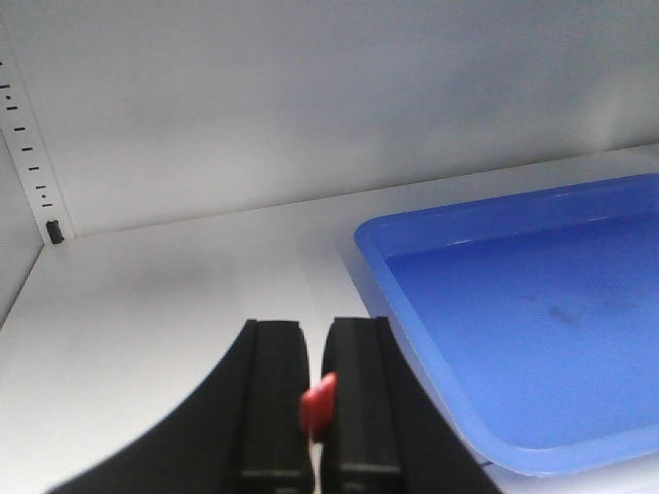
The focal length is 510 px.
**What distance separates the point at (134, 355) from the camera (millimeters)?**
368

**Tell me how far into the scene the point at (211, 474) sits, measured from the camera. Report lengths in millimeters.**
63

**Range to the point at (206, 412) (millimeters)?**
78

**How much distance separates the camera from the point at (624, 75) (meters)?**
0.605

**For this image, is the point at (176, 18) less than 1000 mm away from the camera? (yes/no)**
yes

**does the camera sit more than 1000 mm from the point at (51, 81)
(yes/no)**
no

